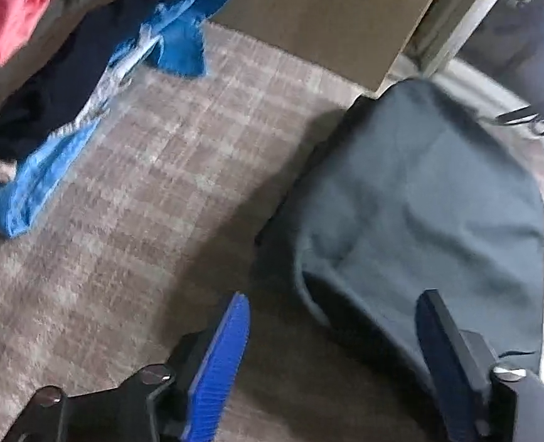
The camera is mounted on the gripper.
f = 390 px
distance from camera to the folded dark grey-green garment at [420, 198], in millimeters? 259 mm
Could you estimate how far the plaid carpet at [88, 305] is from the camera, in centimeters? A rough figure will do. 21 cm
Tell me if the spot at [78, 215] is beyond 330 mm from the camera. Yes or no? no
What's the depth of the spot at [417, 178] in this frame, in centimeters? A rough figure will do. 27 cm
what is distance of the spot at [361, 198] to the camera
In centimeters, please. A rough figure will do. 24 cm
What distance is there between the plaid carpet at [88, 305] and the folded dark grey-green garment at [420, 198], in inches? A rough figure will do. 9 in
